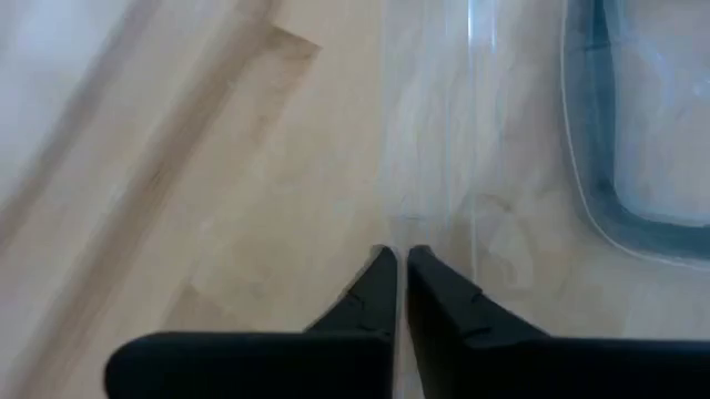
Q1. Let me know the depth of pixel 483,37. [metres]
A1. 0.12m

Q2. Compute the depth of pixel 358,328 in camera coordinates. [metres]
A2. 0.06m

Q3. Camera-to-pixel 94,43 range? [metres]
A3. 0.13m

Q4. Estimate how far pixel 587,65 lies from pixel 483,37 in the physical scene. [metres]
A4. 0.03m

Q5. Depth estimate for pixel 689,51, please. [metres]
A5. 0.11m

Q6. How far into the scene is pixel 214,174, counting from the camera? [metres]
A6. 0.12m

